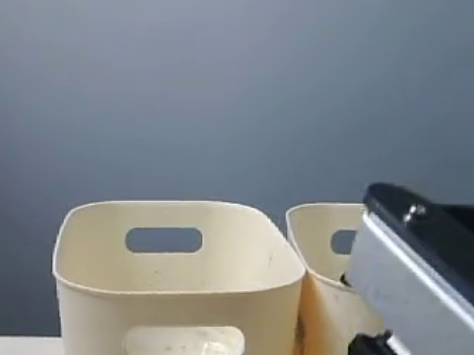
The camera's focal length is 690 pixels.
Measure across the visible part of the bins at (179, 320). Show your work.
Actual size ≈ 15.5 cm
Edges: (58, 305), (294, 336)
Apparent size = √((294 - 58)² + (336 - 305)²) = 238 px
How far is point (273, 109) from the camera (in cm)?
89.0
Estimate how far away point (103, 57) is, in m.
0.879
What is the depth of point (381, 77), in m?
0.866
